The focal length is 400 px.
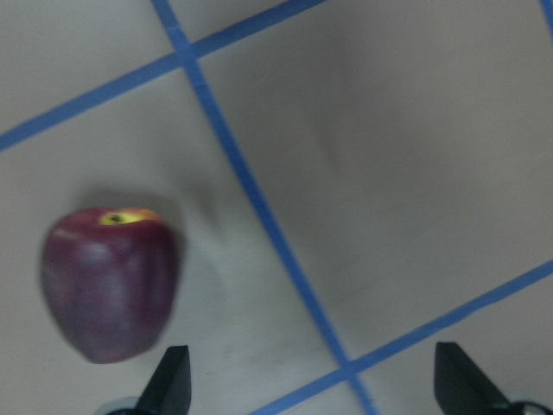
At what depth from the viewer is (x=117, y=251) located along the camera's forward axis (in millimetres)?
204

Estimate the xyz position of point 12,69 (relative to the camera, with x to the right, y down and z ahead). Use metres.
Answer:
(-0.163, -0.086, 0.245)

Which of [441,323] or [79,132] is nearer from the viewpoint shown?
[79,132]

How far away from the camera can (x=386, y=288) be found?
28.3 cm

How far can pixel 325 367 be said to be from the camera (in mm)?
285

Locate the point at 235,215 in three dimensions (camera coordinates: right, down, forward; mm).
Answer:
(-29, 4, 268)

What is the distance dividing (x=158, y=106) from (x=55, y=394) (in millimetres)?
204

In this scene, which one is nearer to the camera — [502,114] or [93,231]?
[93,231]

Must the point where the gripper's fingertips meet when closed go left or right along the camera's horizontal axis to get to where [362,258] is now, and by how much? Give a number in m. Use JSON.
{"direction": "right", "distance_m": 0.046}

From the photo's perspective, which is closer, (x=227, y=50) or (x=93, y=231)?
(x=93, y=231)

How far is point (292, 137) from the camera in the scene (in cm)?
26.5

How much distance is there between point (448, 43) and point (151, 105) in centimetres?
20.1

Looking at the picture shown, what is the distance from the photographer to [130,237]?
0.687 feet

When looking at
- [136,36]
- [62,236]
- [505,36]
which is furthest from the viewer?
[505,36]

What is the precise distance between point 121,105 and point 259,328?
173 mm

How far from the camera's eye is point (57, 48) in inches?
9.69

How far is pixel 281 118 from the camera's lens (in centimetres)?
26.3

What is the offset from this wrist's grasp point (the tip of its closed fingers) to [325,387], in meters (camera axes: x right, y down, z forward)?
(0.021, 0.070, 0.126)

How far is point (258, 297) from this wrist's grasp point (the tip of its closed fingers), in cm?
11.8

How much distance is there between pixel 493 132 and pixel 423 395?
0.20 m

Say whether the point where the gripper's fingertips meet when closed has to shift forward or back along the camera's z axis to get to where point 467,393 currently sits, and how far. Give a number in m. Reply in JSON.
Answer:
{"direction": "back", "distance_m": 0.041}

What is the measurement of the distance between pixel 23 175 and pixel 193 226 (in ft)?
0.36

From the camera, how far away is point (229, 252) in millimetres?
270

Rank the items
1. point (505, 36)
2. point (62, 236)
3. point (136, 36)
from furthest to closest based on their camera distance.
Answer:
1. point (505, 36)
2. point (136, 36)
3. point (62, 236)

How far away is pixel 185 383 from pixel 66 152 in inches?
7.10

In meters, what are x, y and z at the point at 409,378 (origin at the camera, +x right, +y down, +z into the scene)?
(0.095, 0.123, 0.292)

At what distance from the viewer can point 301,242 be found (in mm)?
274
